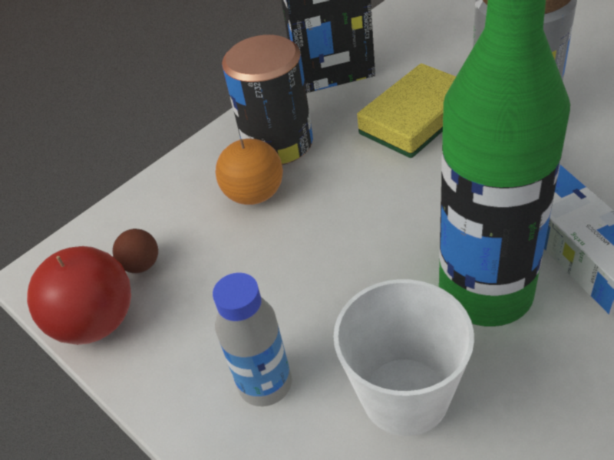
### Camera-to-ball at pixel (135, 250) range? Tell me briefly.
It's roughly 592 mm from the lens.

### Farther one, pixel (77, 394) or the sponge at pixel (407, 111)? Tell me briefly.
Looks like pixel (77, 394).

### Could you work out the distance between the can at pixel (269, 94) and the bottle at pixel (251, 340)? Tell me briefly.
Somewhere around 264 mm.

### Camera-to-bottle at pixel (251, 340) range? Tell me briefly.
Looks like 453 mm.

### How much farther from the viewer is pixel (302, 74) than pixel (490, 64)? Tell me briefly.
258 mm more distance.

### I want to know how far the can at pixel (269, 94) is from the camera. Tell me briefly.
I'd estimate 629 mm.

### Out of pixel (312, 78) and pixel (500, 214), which is closer in? Tell me briefly.
Pixel (500, 214) sits closer.

### what depth is pixel (549, 25) at
Tell me briefly.
580 mm, roughly.

